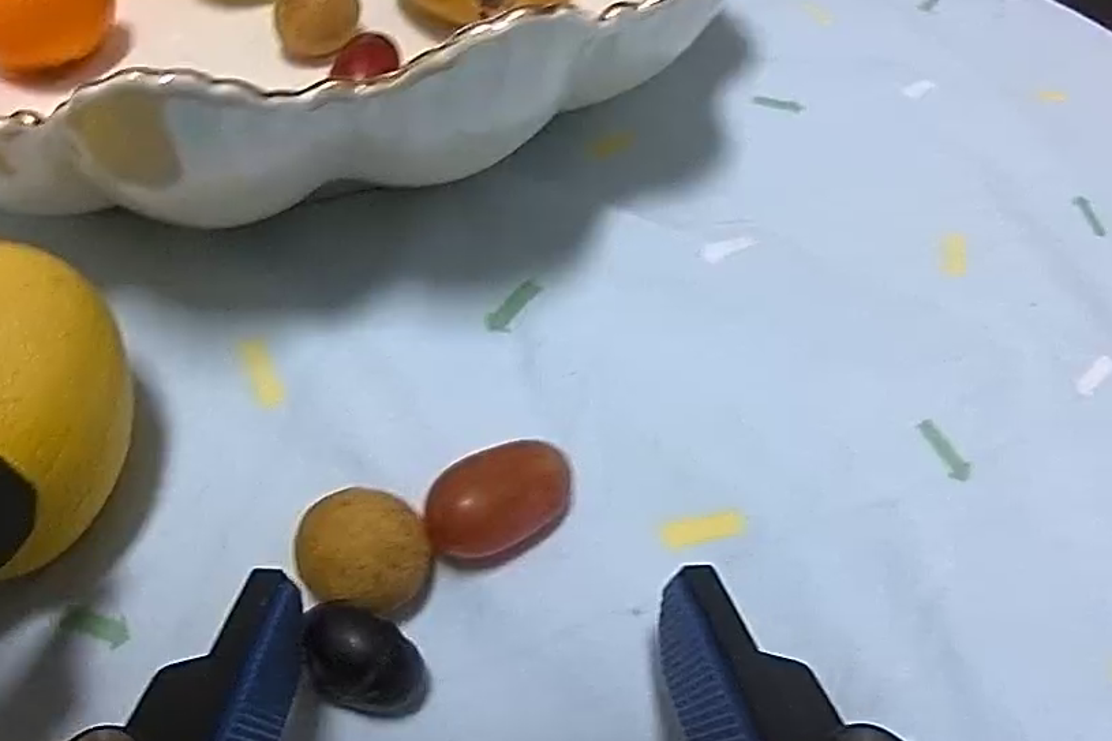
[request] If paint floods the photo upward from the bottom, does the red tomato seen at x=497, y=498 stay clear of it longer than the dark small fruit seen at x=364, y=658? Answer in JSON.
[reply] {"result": "yes"}
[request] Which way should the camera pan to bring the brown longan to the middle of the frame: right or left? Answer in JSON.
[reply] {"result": "left"}
